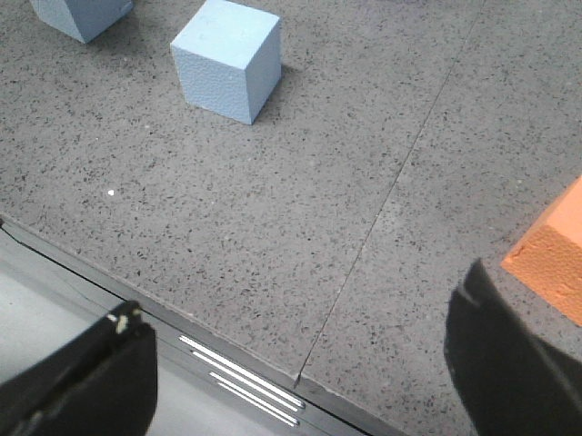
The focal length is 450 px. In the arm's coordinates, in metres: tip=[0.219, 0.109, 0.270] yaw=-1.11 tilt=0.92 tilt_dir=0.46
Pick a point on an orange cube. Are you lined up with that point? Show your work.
Orange cube: pixel (544, 259)
Where the gripper would land if lowered vertically: (301, 416)
Error right in the image ~ 0.144 m
Error up in the image ~ 0.078 m
Image right, in the arm's axes = (cos(yaw), sin(yaw)) = (cos(-1.11), sin(-1.11)) = (0.445, -0.896)
Image up, in the arm's axes = (-sin(yaw), cos(yaw)) = (0.896, 0.445)
Move = error right * image right + error up * image up = 0.144 * (0.445, -0.896) + 0.078 * (0.896, 0.445) = (0.134, -0.094) m
Target = tip + move = (0.219, 0.109) + (0.134, -0.094) = (0.353, 0.015) m
Distance to move = sqrt(0.134**2 + (-0.094)**2) = 0.164 m
Lined up (within 0.02 m)? 0.164 >= 0.02, so no
